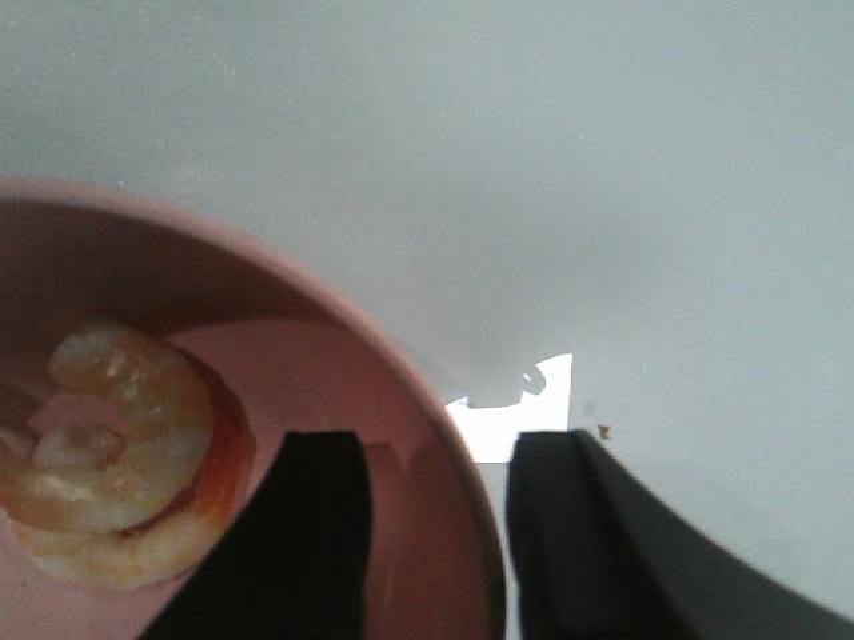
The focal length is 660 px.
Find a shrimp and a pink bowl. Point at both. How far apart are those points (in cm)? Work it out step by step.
Shrimp: pixel (143, 463), depth ≈ 13.6 cm
Pink bowl: pixel (87, 252), depth ≈ 13.3 cm
Difference across the image ≈ 4.4 cm
Depth difference = 13.6 - 13.3 = 0.3 cm
Distance = sqrt(difference across the image^2 + depth difference^2) = sqrt(4.4^2 + 0.3^2) = 4.4 cm
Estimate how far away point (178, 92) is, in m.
0.142
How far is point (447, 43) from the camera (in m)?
0.145
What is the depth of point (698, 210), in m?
0.157
